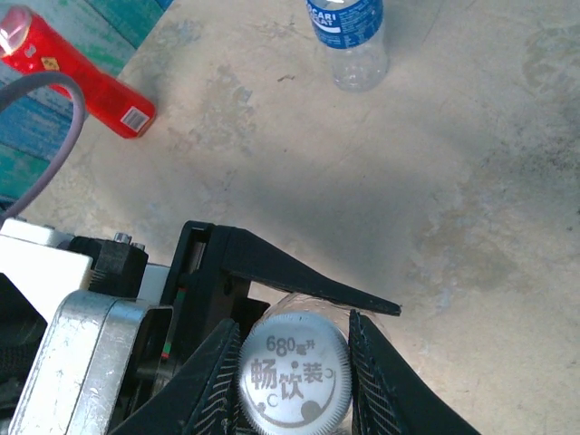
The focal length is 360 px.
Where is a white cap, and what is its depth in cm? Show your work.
Position in the image: (294, 367)
Edge pixels: (239, 373), (350, 373)
Apparent span = 350 - 239 = 111 px
Real span: about 2.6 cm
Distance = focal length * real span / apparent span = 360 * 2.6 / 111 = 8.4 cm
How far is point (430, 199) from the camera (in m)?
0.336
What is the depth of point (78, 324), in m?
0.098
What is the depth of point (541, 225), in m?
0.300
